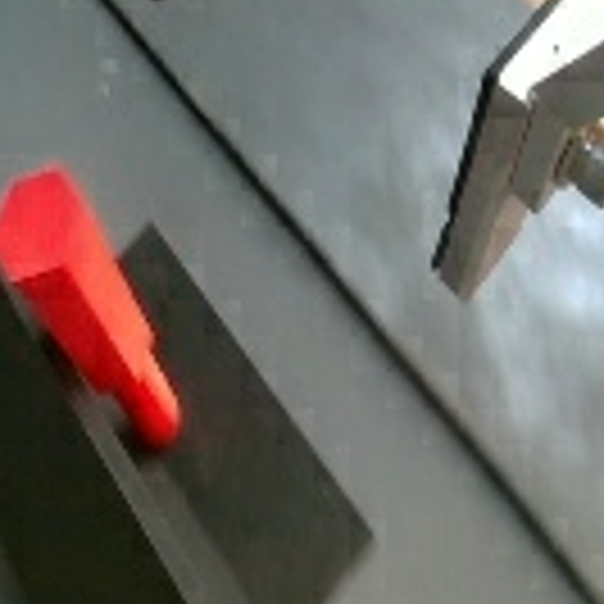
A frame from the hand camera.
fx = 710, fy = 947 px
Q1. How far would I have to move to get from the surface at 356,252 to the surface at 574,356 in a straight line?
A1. about 0.121 m

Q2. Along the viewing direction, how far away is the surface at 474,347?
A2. about 0.381 m

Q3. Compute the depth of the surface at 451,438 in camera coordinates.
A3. about 0.371 m

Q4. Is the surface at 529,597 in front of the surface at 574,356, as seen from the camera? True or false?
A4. true

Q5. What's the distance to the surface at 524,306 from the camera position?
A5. about 0.386 m

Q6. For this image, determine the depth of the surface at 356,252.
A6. about 0.403 m

